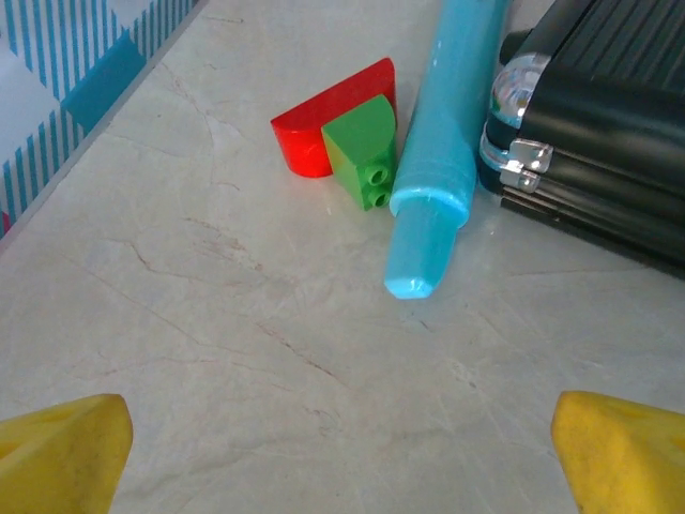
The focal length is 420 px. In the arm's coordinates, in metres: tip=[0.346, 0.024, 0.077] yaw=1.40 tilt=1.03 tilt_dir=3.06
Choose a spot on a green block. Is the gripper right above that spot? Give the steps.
Green block: pixel (363, 150)
Where the gripper would land: (365, 455)
Error right in the picture ≈ 0.007 m
Error up in the picture ≈ 0.110 m
Picture right, in the arm's axes = (cos(yaw), sin(yaw)) = (cos(1.40), sin(1.40)) = (0.170, 0.985)
Picture up, in the arm's axes = (-sin(yaw), cos(yaw)) = (-0.985, 0.170)
Move = error right × picture right + error up × picture up = 0.007 × (0.170, 0.985) + 0.110 × (-0.985, 0.170) = (-0.107, 0.026) m
New position = tip + move = (0.346, 0.024) + (-0.107, 0.026) = (0.239, 0.050) m
Length of the move = √((-0.107)² + 0.026²) = 0.110 m
Lined up (within 0.02 m)? 0.110 ≥ 0.02, so no
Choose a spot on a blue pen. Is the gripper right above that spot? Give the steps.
Blue pen: pixel (439, 150)
Where the gripper would land: (365, 455)
Error right in the picture ≈ 0.036 m
Error up in the picture ≈ 0.103 m
Picture right, in the arm's axes = (cos(yaw), sin(yaw)) = (cos(1.40), sin(1.40)) = (0.170, 0.985)
Picture up, in the arm's axes = (-sin(yaw), cos(yaw)) = (-0.985, 0.170)
Move = error right × picture right + error up × picture up = 0.036 × (0.170, 0.985) + 0.103 × (-0.985, 0.170) = (-0.095, 0.053) m
New position = tip + move = (0.346, 0.024) + (-0.095, 0.053) = (0.251, 0.077) m
Length of the move = √((-0.095)² + 0.053²) = 0.109 m
Lined up (within 0.02 m)? 0.109 ≥ 0.02, so no
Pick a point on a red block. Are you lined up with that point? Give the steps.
Red block: pixel (321, 129)
Where the gripper would land: (365, 455)
Error right in the picture ≈ -0.010 m
Error up in the picture ≈ 0.124 m
Picture right, in the arm's axes = (cos(yaw), sin(yaw)) = (cos(1.40), sin(1.40)) = (0.170, 0.985)
Picture up, in the arm's axes = (-sin(yaw), cos(yaw)) = (-0.985, 0.170)
Move = error right × picture right + error up × picture up = -0.010 × (0.170, 0.985) + 0.124 × (-0.985, 0.170) = (-0.124, 0.011) m
New position = tip + move = (0.346, 0.024) + (-0.124, 0.011) = (0.222, 0.035) m
Length of the move = √((-0.124)² + 0.011²) = 0.124 m
Lined up (within 0.02 m)? 0.124 ≥ 0.02, so no
